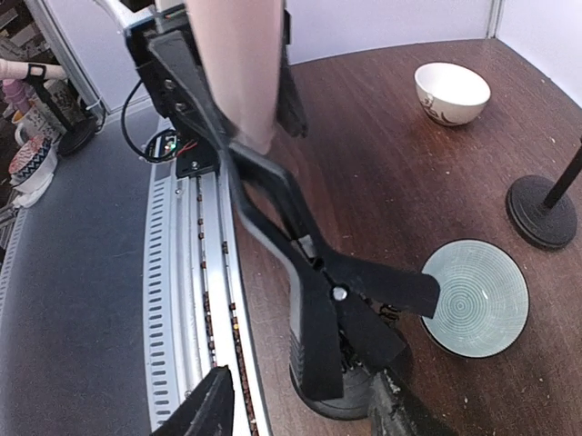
what depth is the point at (x=215, y=157) at
Reply in plain English. Answer: Roughly 43.6 centimetres from the viewpoint.
How far would I have to move to get from the point at (x=215, y=157) to the point at (x=314, y=196) in a straight line? Reply in plain English. Answer: approx 16.2 centimetres
Am I right that the point at (x=219, y=120) is closer to the camera than the point at (x=490, y=111), or not? Answer: yes
Please estimate how far the point at (x=219, y=120) lies from the point at (x=224, y=26). Reply in plain English. Answer: Roughly 5.5 centimetres in a straight line.
Length of the straight line joining the point at (x=461, y=93) and the point at (x=490, y=111)? Reply in plain English. Answer: I get 7.4 centimetres.
Between the point at (x=314, y=196) and the point at (x=224, y=26), which is further from where the shot was taken? Reply in plain English. Answer: The point at (x=314, y=196) is the more distant one.
Does the camera see the point at (x=461, y=93) at a greater distance than the point at (x=146, y=271)? Answer: yes
